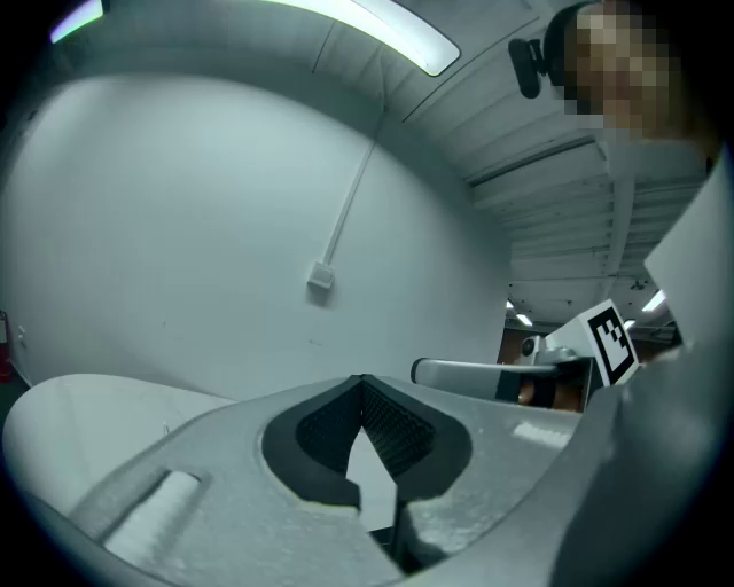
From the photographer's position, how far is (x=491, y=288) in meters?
1.36

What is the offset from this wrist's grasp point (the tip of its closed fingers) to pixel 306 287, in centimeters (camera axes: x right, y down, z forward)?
(-23.8, -7.2, 54.6)

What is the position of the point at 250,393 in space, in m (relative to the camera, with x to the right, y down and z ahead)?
(-0.441, 0.392, 0.535)

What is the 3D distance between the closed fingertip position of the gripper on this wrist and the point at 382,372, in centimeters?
78.1

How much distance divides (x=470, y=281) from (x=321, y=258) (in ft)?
3.57

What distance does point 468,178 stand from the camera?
1.30 m

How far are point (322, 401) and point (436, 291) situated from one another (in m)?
1.02

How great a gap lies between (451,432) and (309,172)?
0.90 metres

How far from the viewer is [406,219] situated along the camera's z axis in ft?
2.98

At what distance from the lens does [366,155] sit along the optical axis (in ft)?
2.68

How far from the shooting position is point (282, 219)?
2.030 feet

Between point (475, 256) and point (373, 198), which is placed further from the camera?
point (475, 256)

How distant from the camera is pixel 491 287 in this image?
1.36 m

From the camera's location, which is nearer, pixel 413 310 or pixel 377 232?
pixel 377 232

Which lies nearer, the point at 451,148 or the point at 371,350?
the point at 371,350

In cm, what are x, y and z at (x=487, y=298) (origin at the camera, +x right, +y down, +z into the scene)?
(105.6, 5.9, 131.5)

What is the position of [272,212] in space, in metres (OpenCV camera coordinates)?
(-0.368, -0.313, 0.600)

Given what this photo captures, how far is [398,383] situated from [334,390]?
3.7 centimetres

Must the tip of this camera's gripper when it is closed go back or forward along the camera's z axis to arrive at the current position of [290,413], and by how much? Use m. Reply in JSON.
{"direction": "back", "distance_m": 0.050}

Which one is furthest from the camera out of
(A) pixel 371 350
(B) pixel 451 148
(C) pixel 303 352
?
(B) pixel 451 148

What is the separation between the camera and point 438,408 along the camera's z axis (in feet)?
0.21

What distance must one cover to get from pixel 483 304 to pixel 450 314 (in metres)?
0.48

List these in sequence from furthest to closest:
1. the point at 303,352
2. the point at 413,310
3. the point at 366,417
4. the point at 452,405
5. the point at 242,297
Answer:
the point at 413,310 → the point at 303,352 → the point at 242,297 → the point at 366,417 → the point at 452,405

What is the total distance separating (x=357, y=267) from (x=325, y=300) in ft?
0.67

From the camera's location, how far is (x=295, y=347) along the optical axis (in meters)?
0.63

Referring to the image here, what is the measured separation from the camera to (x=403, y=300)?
34.31 inches

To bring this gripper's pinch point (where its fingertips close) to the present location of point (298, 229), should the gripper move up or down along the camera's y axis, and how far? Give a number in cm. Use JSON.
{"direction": "up", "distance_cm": 30.3}
